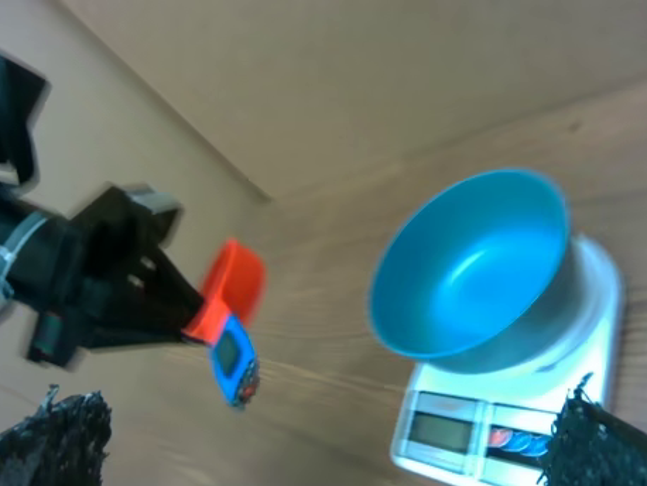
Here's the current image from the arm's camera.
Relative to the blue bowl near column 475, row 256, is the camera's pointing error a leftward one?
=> yes
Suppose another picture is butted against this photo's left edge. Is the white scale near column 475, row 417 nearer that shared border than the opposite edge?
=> no
